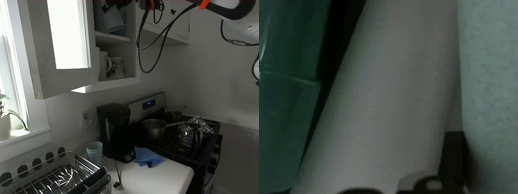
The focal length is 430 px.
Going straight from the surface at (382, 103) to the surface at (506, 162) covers 14 cm.
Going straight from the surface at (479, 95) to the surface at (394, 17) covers 15 cm.
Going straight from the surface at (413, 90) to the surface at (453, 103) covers 4 cm.
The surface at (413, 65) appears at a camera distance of 26 cm.
